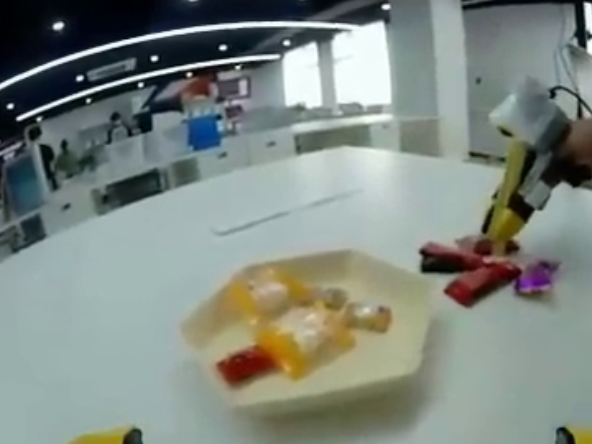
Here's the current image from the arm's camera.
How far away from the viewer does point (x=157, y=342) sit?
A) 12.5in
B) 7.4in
A)
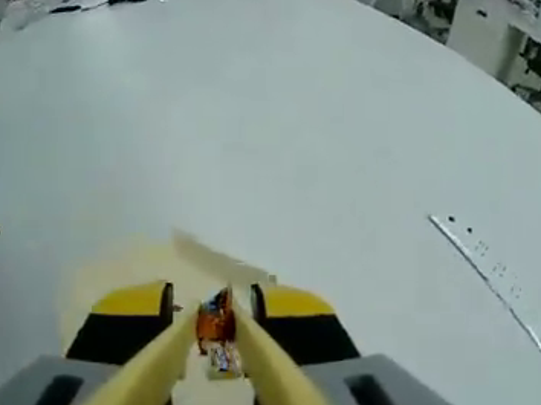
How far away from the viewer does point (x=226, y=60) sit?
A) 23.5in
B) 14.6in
A)
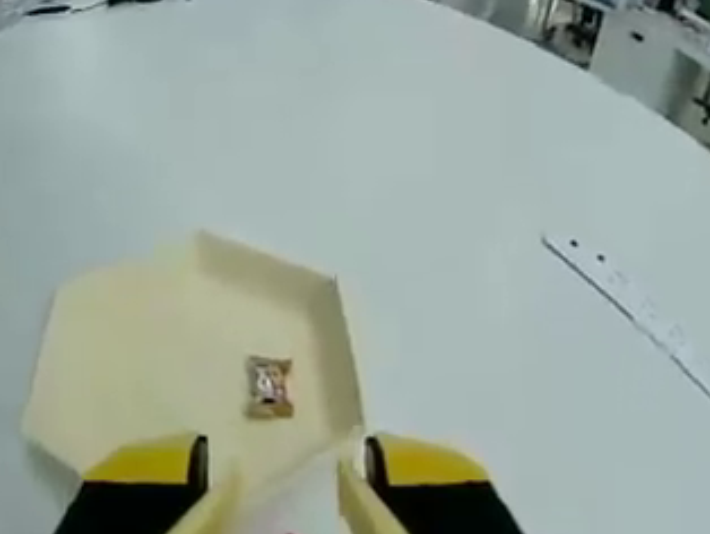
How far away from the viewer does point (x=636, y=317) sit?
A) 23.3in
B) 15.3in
B)
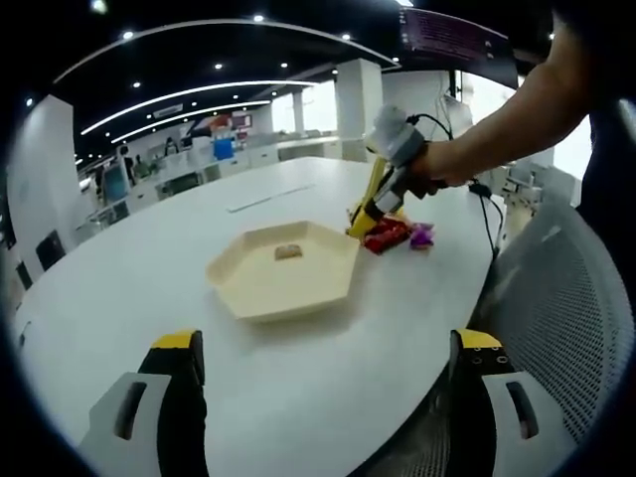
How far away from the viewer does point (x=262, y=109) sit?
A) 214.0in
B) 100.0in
A)
